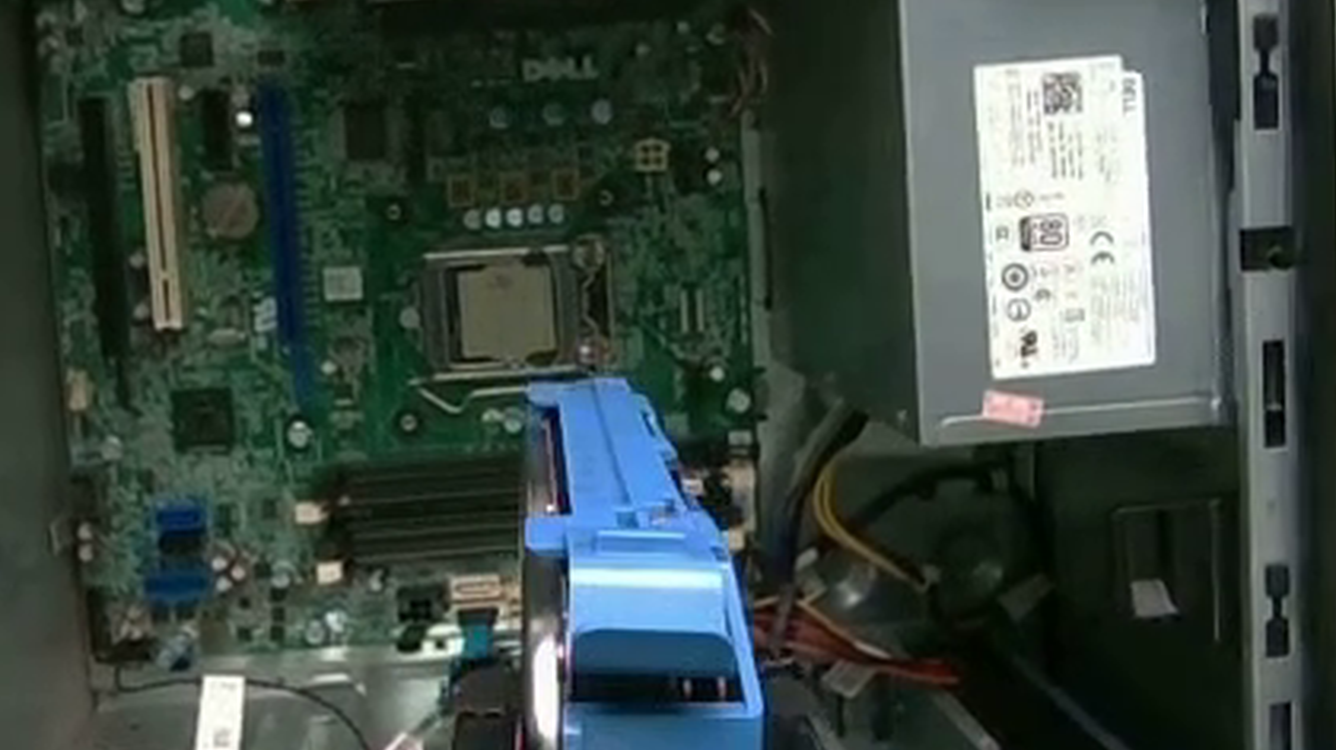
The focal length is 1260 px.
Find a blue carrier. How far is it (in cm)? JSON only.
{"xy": [644, 738], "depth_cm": 13.0}
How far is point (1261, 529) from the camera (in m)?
0.308
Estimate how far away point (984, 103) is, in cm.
30.8
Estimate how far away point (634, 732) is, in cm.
13.1
